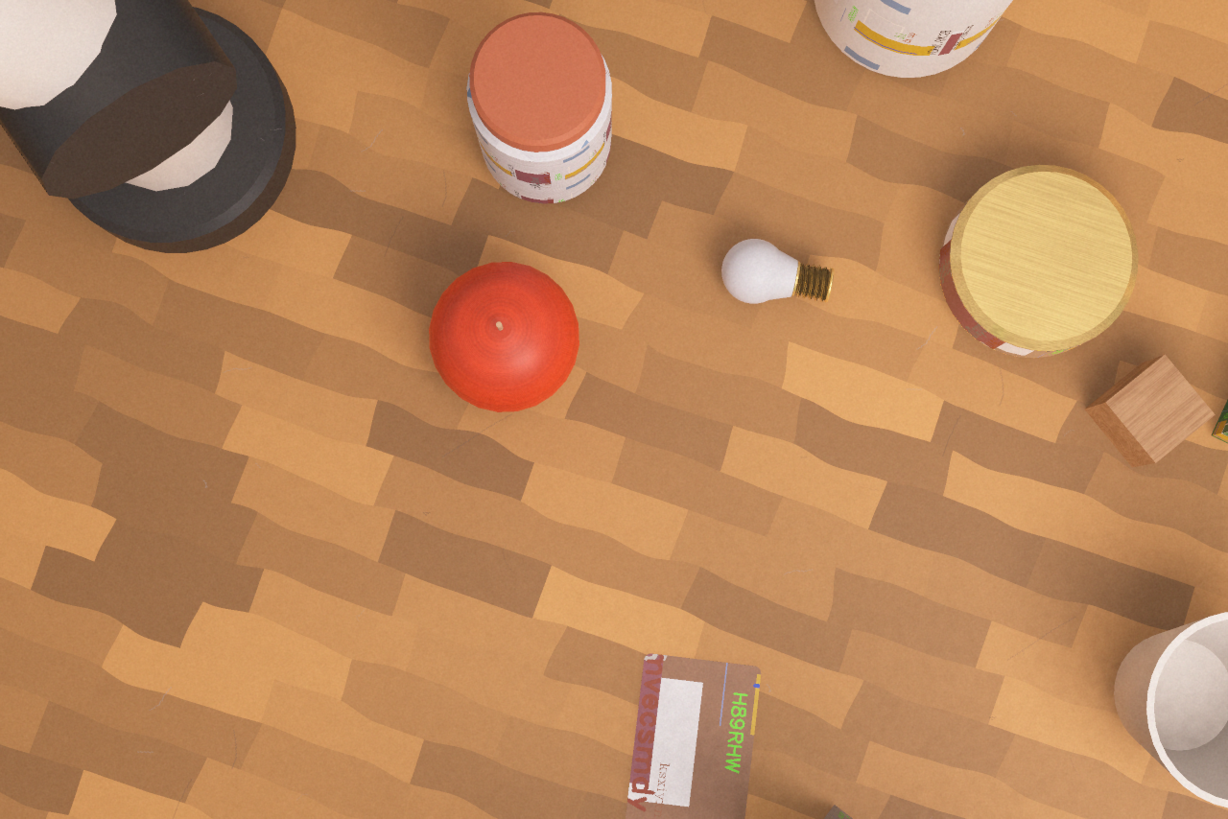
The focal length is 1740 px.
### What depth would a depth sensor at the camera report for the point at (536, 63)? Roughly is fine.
71 cm

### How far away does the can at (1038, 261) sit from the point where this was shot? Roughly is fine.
78 cm

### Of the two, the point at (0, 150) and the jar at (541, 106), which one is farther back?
The point at (0, 150)

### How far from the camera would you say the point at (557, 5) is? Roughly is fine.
82 cm

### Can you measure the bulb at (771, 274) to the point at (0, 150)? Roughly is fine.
37 cm

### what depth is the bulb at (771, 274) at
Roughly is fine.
79 cm

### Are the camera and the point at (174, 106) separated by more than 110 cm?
No

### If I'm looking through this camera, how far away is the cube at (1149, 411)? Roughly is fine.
77 cm

